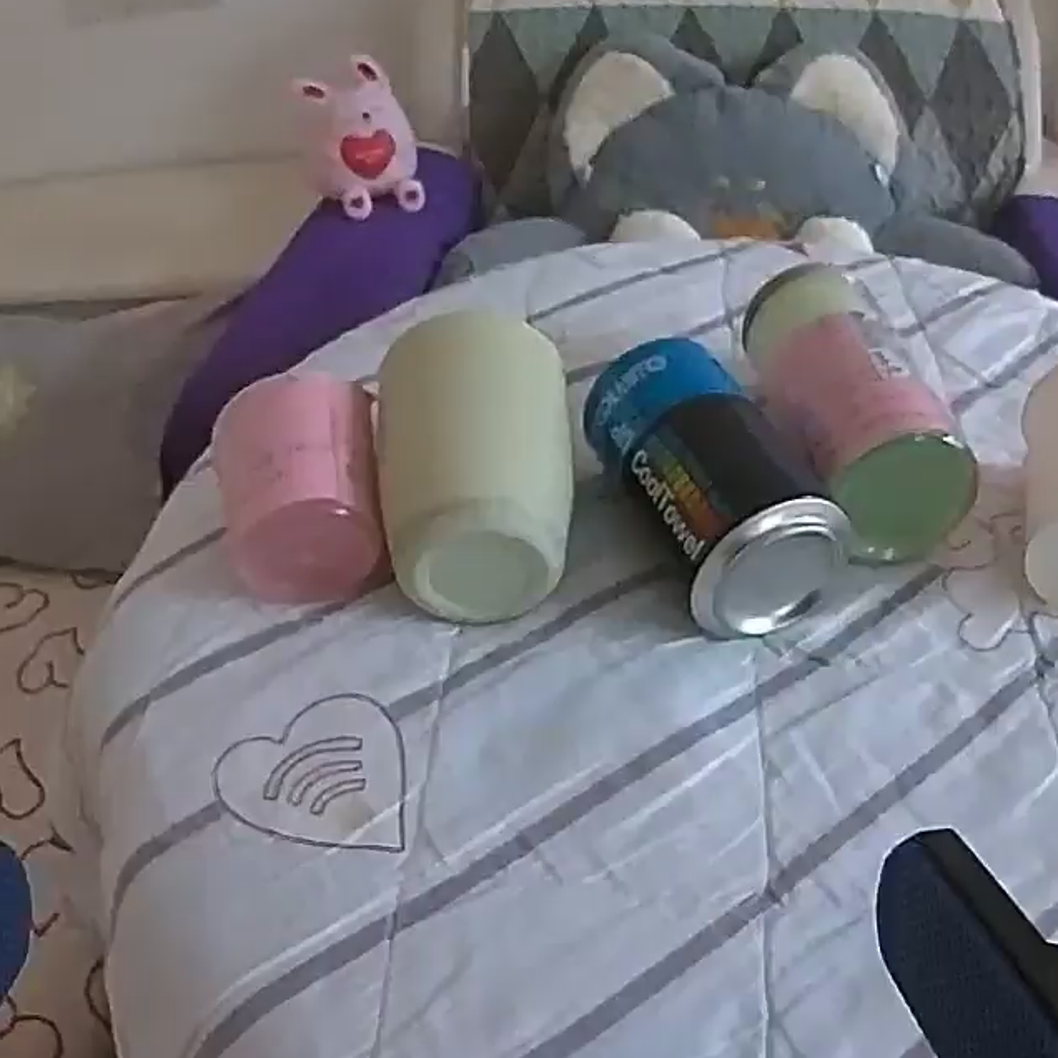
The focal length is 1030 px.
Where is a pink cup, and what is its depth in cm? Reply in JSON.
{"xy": [291, 484], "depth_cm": 36.4}
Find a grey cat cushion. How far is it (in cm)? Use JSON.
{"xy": [737, 165], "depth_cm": 96.1}
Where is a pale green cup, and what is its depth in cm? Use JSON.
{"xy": [479, 468], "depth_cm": 35.1}
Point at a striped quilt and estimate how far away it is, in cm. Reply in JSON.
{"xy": [637, 864], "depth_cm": 29.1}
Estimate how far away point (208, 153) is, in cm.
147.2
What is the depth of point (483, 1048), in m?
0.253
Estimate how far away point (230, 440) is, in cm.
38.7
